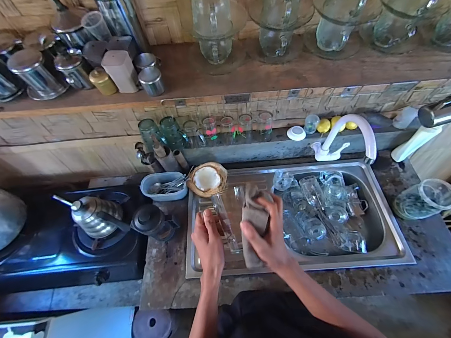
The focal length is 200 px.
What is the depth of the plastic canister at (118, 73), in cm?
44.8
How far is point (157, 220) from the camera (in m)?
0.624
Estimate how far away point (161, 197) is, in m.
0.752
